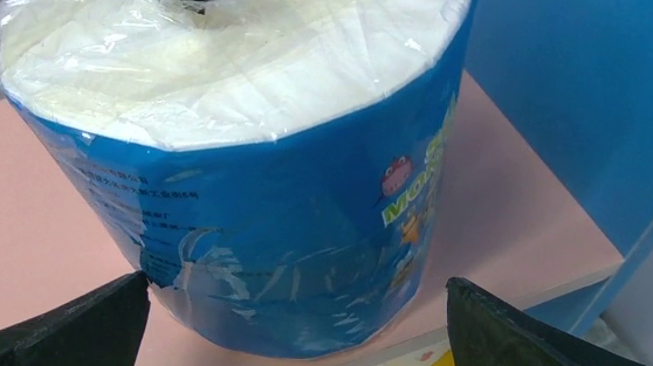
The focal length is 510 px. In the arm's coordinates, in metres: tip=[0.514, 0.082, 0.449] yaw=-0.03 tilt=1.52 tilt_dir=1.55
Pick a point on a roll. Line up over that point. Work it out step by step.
Roll: at (232, 74)
Spot straight below the gripper: (292, 287)
Gap right in the image ≈ 0.002 m
Gap up in the image ≈ 0.003 m
Image right, in the arm's axes = (cos(yaw), sin(yaw)) = (cos(-0.03), sin(-0.03)) = (1.000, -0.030)
Image up, in the arm's axes = (-sin(yaw), cos(yaw)) = (0.030, 1.000)
Move = gap right × image right + gap up × image up = 0.002 × (1.000, -0.030) + 0.003 × (0.030, 1.000) = (0.002, 0.003) m
Goal = tip + move = (0.514, 0.082) + (0.002, 0.003) = (0.516, 0.085) m
Length of the move = √(0.002² + 0.003²) = 0.004 m
Lined up before the move (within 0.02 m)? 0.004 < 0.02, so yes
